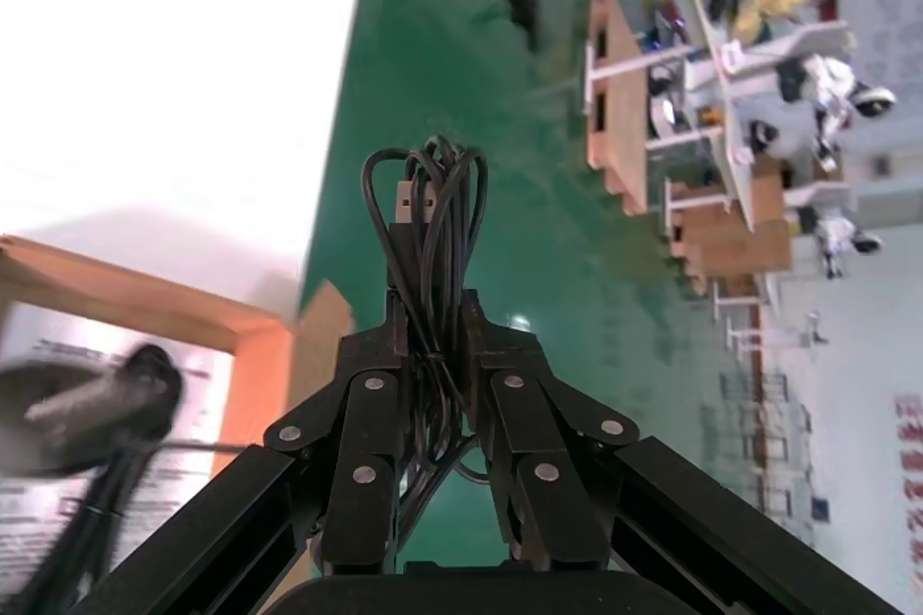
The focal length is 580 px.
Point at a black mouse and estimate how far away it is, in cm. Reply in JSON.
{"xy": [53, 413], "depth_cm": 30.2}
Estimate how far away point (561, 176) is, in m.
2.987
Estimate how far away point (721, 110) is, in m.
4.119
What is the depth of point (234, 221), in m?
0.438
